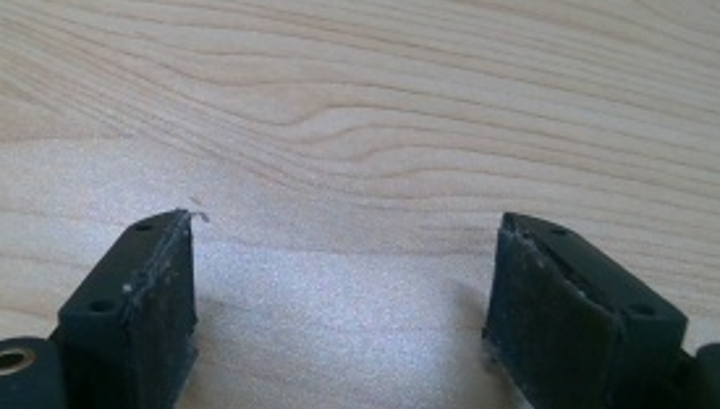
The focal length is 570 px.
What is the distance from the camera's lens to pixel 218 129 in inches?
5.06

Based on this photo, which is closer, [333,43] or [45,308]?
[45,308]

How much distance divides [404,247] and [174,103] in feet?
0.21

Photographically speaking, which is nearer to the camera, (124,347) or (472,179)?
(124,347)

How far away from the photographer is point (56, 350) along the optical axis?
0.06 meters

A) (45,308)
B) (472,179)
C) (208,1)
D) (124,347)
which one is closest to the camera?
(124,347)

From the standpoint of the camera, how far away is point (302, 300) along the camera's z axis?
0.357 feet

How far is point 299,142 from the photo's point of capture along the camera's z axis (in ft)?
0.42

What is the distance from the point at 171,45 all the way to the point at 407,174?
6.8 cm

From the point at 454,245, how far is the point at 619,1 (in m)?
0.09

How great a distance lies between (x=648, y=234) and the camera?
0.411 ft

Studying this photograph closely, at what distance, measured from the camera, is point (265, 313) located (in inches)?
4.19

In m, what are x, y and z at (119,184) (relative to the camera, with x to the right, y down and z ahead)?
(-0.052, -0.004, 0.118)

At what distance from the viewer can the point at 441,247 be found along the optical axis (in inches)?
4.65

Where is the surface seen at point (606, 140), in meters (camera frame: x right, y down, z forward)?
(0.056, -0.014, 0.138)

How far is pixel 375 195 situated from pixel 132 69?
68 mm

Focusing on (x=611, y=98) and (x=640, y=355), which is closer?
(x=640, y=355)

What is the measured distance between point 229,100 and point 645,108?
0.10 m

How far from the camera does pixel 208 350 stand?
0.10m

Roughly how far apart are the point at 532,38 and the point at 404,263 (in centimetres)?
7.6

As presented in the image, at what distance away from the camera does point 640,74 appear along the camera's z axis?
0.15 m

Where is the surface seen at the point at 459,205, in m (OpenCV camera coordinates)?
(0.021, 0.000, 0.124)

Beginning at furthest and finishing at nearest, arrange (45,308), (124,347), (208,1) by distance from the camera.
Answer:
1. (208,1)
2. (45,308)
3. (124,347)
